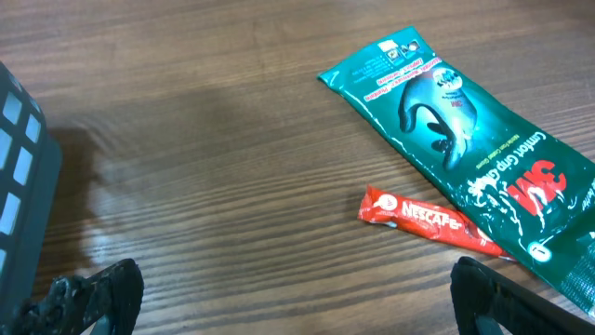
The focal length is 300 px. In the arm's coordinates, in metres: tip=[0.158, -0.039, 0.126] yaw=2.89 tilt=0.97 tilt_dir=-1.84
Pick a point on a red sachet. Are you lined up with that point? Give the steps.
Red sachet: at (437, 222)
Where the gripper would land, going straight down: (292, 309)
Gap right in the picture ≈ 0.117 m
Gap up in the picture ≈ 0.064 m
Picture right, in the arm's axes = (cos(yaw), sin(yaw)) = (cos(2.89), sin(2.89)) = (-0.969, 0.249)
Picture up, in the arm's axes = (-sin(yaw), cos(yaw)) = (-0.249, -0.969)
Move = gap right × picture right + gap up × picture up = 0.117 × (-0.969, 0.249) + 0.064 × (-0.249, -0.969) = (-0.129, -0.033) m
Goal = tip + move = (0.158, -0.039) + (-0.129, -0.033) = (0.029, -0.072) m
Distance to move = √((-0.129)² + (-0.033)²) = 0.133 m
Lined up (within 0.02 m)? 0.133 ≥ 0.02, so no
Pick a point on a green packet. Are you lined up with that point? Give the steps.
Green packet: at (515, 178)
Where the gripper would land, going straight down: (292, 309)
Gap right in the picture ≈ 0.194 m
Gap up in the picture ≈ 0.105 m
Picture right, in the arm's axes = (cos(yaw), sin(yaw)) = (cos(2.89), sin(2.89)) = (-0.969, 0.249)
Picture up, in the arm's axes = (-sin(yaw), cos(yaw)) = (-0.249, -0.969)
Move = gap right × picture right + gap up × picture up = 0.194 × (-0.969, 0.249) + 0.105 × (-0.249, -0.969) = (-0.214, -0.053) m
Goal = tip + move = (0.158, -0.039) + (-0.214, -0.053) = (-0.056, -0.092) m
Distance to move = √((-0.214)² + (-0.053)²) = 0.220 m
Lined up (within 0.02 m)? 0.220 ≥ 0.02, so no
